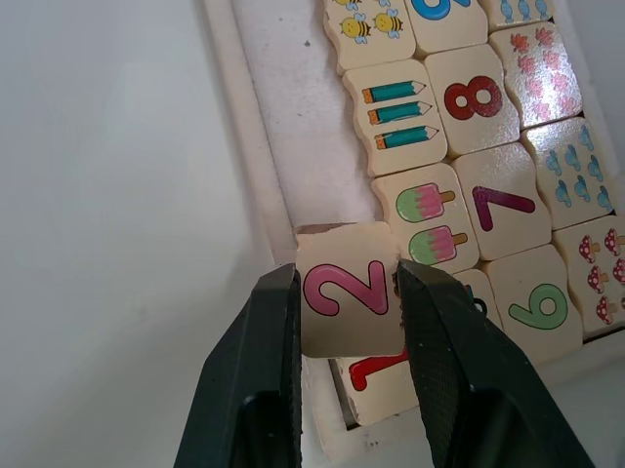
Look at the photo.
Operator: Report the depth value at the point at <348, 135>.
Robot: About 12.4 cm from the camera.
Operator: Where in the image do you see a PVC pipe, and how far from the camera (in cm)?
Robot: I can't find the PVC pipe in this picture.
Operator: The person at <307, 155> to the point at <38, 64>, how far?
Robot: There isn't a person in this view.
